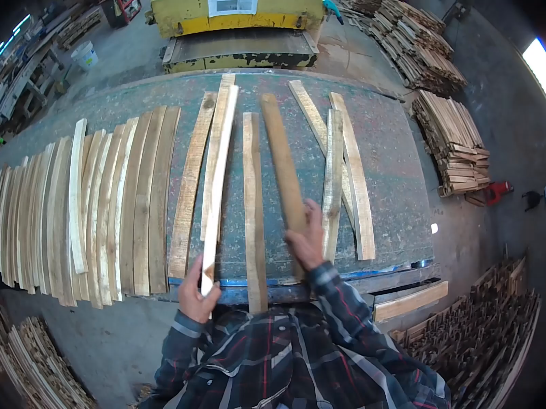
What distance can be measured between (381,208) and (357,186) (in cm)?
12.8

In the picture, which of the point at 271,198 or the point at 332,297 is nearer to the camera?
the point at 332,297

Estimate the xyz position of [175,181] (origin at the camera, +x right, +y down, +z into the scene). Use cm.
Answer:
(-26.2, -6.3, 52.6)

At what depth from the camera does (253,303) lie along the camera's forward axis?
1.521 ft

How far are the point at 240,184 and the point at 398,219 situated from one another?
19.95 inches

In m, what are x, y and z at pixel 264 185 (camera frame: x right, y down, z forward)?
(-0.022, -0.051, 0.558)

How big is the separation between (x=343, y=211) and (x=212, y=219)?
35.8 centimetres

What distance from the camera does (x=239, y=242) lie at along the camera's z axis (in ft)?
1.695

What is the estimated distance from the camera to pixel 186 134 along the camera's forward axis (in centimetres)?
56.1

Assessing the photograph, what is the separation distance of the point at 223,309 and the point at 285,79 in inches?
31.02

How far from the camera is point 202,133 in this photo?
0.548m

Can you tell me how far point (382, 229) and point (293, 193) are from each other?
1.011 feet

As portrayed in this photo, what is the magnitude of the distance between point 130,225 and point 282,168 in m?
0.430

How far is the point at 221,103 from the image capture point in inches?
22.43

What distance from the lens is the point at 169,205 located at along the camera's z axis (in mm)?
514

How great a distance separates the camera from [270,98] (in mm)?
598

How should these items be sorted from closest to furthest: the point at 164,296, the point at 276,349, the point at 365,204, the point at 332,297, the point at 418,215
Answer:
the point at 276,349
the point at 332,297
the point at 164,296
the point at 365,204
the point at 418,215

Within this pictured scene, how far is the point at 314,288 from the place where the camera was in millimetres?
411

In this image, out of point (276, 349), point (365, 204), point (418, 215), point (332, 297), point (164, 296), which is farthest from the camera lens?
point (418, 215)

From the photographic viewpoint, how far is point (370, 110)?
0.676m

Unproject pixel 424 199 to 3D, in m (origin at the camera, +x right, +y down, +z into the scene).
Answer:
(0.562, -0.027, 0.633)

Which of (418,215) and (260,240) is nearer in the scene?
(260,240)

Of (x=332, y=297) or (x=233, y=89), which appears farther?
(x=233, y=89)
